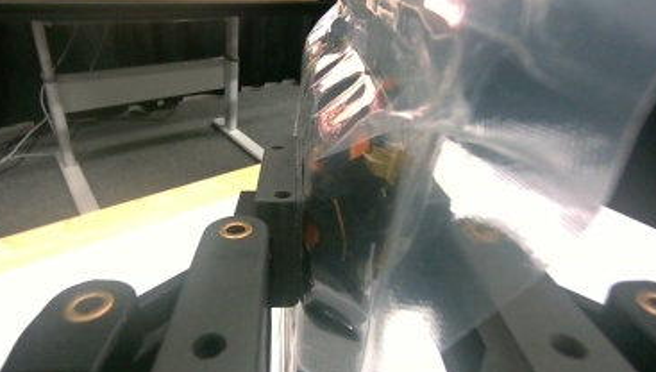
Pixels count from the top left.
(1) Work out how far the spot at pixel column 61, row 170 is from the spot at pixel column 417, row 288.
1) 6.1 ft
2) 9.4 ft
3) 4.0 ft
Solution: 1) 6.1 ft
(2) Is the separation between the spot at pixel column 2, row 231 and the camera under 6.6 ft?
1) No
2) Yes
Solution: 2) Yes
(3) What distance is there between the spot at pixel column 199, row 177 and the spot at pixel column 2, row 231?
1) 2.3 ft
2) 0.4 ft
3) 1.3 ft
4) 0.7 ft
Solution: 1) 2.3 ft
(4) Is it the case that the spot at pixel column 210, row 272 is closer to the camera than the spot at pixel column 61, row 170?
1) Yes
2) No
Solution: 1) Yes
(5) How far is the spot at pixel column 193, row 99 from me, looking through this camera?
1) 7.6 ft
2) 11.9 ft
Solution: 1) 7.6 ft
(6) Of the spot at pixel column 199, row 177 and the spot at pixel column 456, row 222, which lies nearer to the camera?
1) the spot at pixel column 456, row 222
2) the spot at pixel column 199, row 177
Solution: 1) the spot at pixel column 456, row 222
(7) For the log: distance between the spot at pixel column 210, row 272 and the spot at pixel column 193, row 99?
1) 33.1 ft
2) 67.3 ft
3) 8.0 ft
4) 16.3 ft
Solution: 3) 8.0 ft
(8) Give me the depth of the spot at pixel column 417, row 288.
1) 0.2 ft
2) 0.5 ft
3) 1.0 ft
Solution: 1) 0.2 ft
